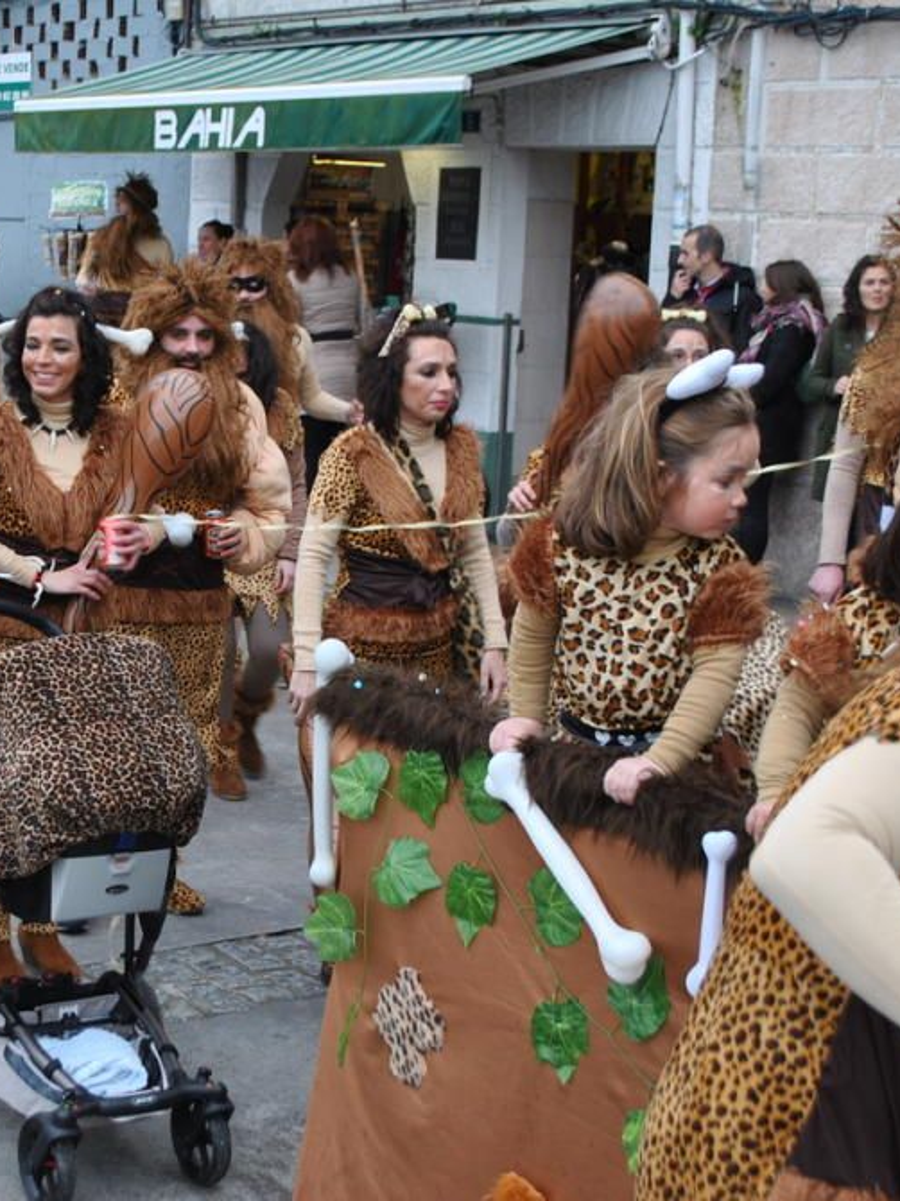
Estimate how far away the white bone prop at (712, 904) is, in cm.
316.8
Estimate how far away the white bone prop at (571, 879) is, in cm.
338.7
